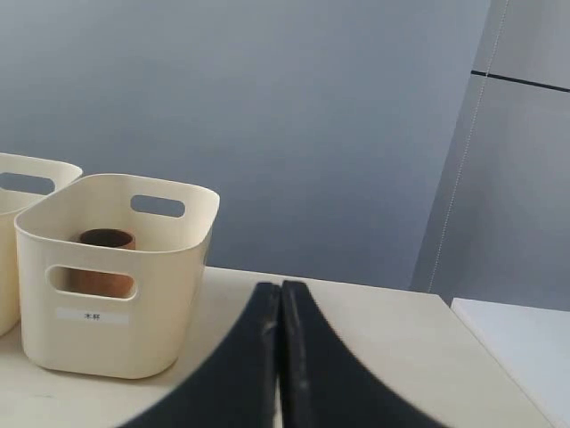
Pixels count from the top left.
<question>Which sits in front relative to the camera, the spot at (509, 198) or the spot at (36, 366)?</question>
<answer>spot at (36, 366)</answer>
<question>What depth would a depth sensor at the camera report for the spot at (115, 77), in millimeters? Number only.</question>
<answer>889</answer>
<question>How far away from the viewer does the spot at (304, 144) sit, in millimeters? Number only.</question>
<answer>962</answer>
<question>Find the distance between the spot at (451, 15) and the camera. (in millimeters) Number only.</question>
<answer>909</answer>
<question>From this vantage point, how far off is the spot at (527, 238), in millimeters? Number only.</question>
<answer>1075</answer>
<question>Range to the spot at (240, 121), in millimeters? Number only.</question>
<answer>935</answer>
